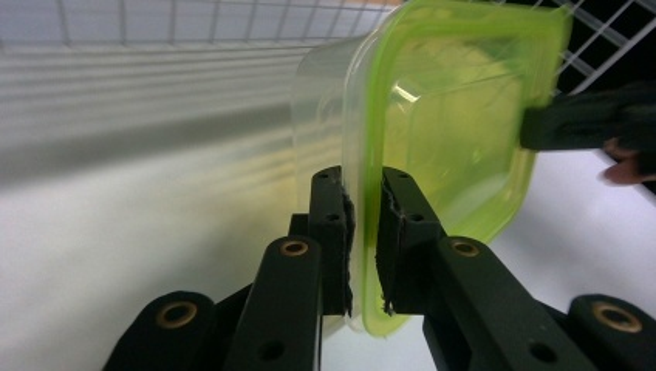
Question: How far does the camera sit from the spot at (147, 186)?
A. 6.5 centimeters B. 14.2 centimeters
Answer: B.

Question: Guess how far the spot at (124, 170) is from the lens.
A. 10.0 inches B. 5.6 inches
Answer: B.

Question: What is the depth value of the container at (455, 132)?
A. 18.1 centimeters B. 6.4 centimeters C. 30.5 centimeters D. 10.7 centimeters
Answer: A.

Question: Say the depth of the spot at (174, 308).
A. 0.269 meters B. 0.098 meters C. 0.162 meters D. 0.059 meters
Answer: D.

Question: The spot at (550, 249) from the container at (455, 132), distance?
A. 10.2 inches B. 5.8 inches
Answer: B.

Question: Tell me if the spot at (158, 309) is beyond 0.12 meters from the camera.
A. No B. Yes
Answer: A.

